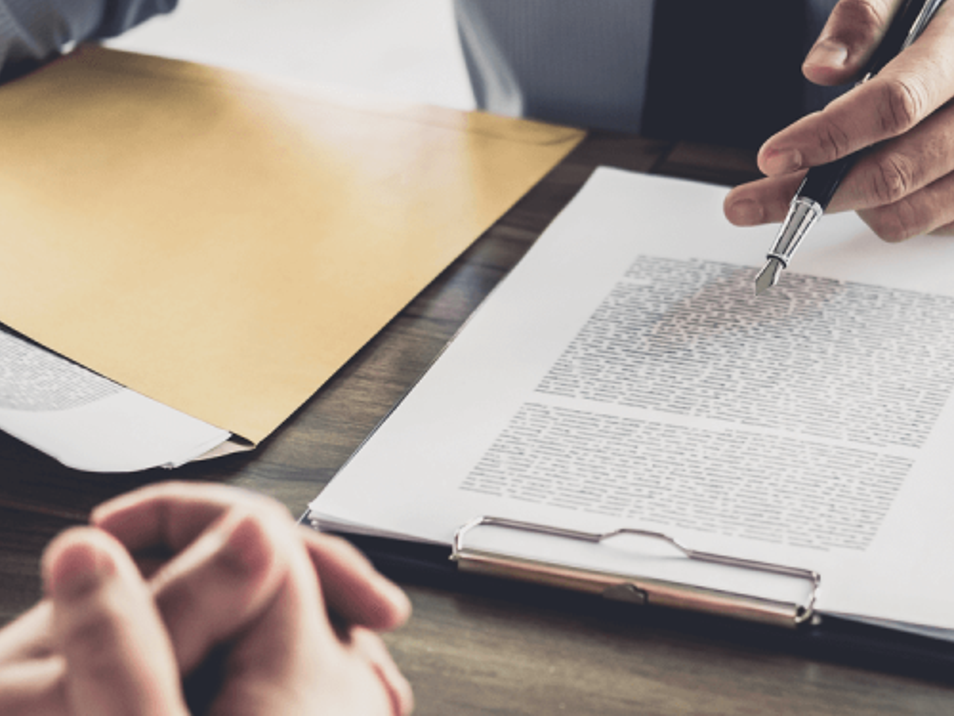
Does the white document page at 756,405 or the clipboard at 760,613 sit farther from the camera? Tell me briefly.
That would be the white document page.
The metal clipboard clip at 640,587 — real length? Tell me briefly.
Roughly 10.3 centimeters.
Which one is more in the foreground, the yellow manila envelope at 182,218 or the metal clipboard clip at 640,587? Tell me briefly.
The metal clipboard clip is the nearer one.
